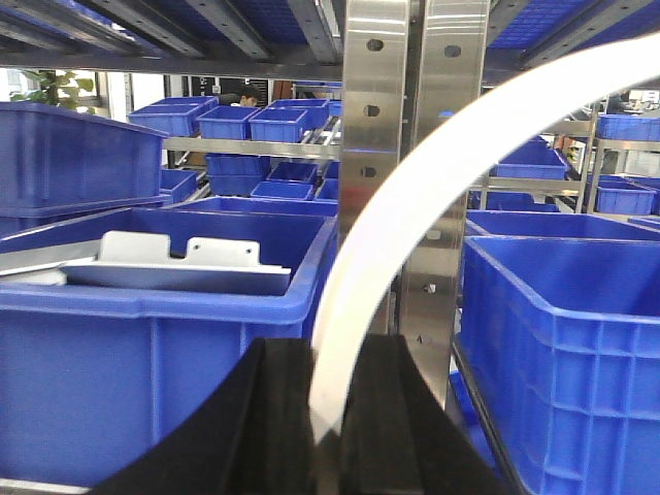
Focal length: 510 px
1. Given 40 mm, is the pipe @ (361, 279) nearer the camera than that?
No
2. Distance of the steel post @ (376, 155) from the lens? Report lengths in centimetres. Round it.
43 cm
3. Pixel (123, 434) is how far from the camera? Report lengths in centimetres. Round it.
40 cm
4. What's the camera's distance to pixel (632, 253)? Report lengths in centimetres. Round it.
72 cm
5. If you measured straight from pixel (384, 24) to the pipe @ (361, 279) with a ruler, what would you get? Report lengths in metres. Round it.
0.31 m
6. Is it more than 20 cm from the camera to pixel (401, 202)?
No
